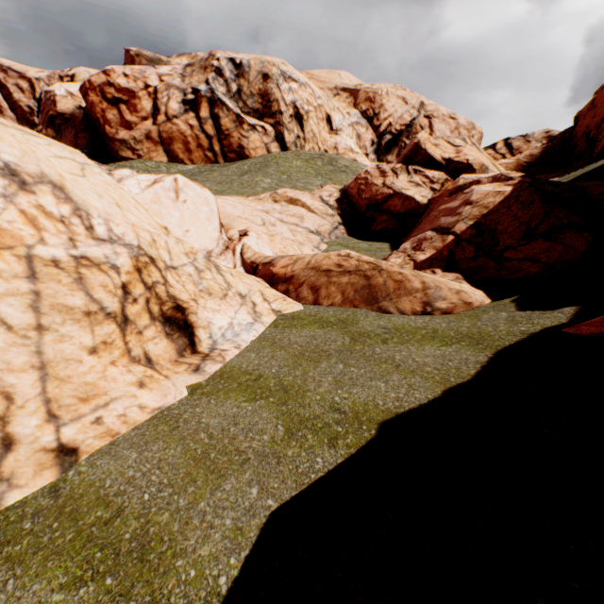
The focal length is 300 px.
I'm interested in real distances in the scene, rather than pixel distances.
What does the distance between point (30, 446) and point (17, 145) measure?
4.86 metres

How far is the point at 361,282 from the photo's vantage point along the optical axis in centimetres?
915

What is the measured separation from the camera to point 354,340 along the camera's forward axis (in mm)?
7242

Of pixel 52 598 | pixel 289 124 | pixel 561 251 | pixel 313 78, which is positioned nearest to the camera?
pixel 52 598

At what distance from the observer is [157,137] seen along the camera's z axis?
3853 cm

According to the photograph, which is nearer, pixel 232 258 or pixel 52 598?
pixel 52 598

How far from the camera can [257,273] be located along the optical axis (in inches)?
437

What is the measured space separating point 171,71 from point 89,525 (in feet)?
170

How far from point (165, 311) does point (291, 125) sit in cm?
4405

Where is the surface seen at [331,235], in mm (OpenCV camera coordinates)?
(1801, -4031, 18297)

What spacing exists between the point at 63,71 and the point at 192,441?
71683 mm

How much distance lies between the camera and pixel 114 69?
37562 mm

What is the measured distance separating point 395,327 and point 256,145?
40.6 metres

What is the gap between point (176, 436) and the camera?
16.1ft

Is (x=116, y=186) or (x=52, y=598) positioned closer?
(x=52, y=598)

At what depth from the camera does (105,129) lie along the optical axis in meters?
39.6

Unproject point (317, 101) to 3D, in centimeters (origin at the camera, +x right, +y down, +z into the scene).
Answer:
(240, -3092, 4656)

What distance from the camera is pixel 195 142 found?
39.3 meters

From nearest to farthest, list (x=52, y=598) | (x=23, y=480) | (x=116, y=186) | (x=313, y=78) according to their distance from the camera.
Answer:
(x=52, y=598) → (x=23, y=480) → (x=116, y=186) → (x=313, y=78)

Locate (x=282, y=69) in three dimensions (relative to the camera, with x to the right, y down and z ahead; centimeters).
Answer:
(-270, -3245, 4212)

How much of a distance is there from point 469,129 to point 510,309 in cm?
6932

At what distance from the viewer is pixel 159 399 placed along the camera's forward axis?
5.63 metres

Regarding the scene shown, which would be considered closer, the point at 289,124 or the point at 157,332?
the point at 157,332
